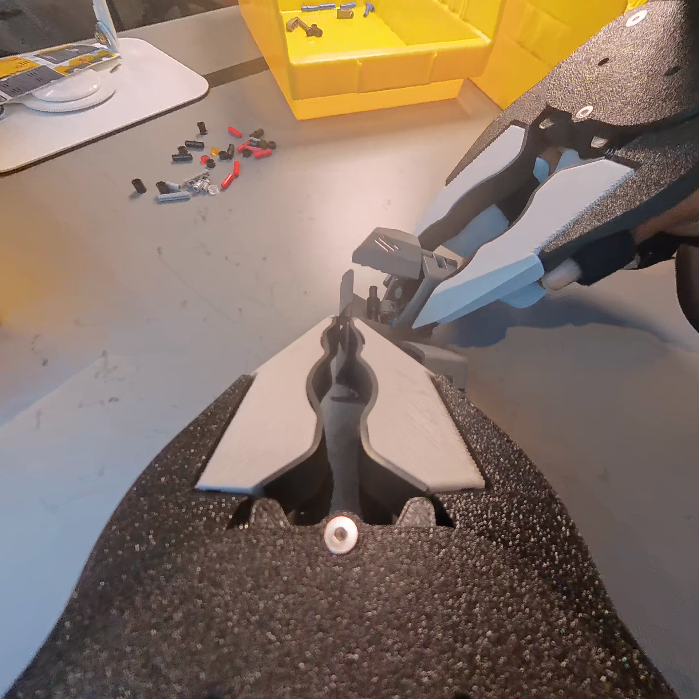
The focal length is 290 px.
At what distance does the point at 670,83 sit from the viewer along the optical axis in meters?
0.105

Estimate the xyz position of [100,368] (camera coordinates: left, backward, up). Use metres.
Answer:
(0.147, -0.173, -0.011)

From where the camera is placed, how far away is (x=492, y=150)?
0.154 metres

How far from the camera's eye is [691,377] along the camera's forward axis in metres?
0.191

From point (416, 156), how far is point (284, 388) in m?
0.288

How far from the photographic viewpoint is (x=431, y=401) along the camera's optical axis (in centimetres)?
8.6

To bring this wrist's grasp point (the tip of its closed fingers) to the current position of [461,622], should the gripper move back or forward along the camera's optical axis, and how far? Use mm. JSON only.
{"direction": "back", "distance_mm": 110}

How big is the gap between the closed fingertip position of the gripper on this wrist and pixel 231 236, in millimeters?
136

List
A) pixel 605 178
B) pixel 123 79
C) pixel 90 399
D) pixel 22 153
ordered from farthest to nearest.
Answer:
pixel 123 79 → pixel 22 153 → pixel 90 399 → pixel 605 178

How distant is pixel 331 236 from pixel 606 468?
23.1cm

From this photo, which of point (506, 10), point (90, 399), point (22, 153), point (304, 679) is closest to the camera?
point (304, 679)

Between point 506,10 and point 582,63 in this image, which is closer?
point 582,63

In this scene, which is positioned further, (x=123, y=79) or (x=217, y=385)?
(x=123, y=79)

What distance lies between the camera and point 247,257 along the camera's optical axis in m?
0.216

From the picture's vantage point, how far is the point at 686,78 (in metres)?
0.102

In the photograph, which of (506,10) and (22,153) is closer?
(22,153)

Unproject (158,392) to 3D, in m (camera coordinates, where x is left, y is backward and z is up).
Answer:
(0.110, -0.169, -0.025)

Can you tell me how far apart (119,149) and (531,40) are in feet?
1.268

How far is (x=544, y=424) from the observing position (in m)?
0.172

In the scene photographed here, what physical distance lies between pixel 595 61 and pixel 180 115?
337 mm

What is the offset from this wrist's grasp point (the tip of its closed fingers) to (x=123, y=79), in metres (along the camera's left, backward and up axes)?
(0.235, -0.152, 0.266)

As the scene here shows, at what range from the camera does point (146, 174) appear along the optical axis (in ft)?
0.818

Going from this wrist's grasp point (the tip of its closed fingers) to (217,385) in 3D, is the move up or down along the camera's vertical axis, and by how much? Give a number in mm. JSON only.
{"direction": "down", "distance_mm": 36}

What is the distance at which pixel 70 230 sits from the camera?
0.218 m

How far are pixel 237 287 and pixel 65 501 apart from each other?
0.478 ft

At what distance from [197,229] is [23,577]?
217 mm

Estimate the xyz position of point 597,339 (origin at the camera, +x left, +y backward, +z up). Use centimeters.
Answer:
(-17.0, -20.1, 0.7)
